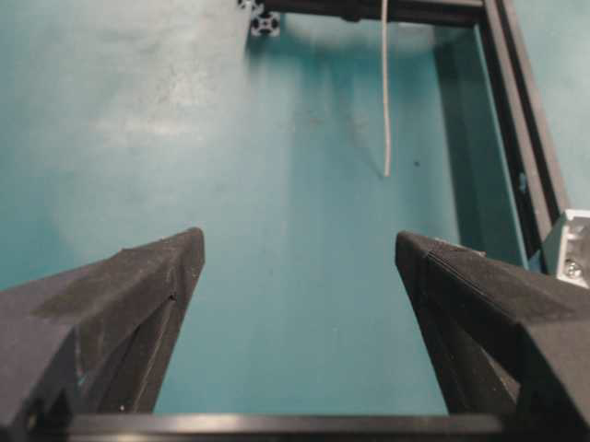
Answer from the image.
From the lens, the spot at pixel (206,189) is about 13.2 in away.
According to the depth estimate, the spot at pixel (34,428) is 3.3 in from the camera.
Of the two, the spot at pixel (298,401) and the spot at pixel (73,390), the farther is the spot at pixel (298,401).
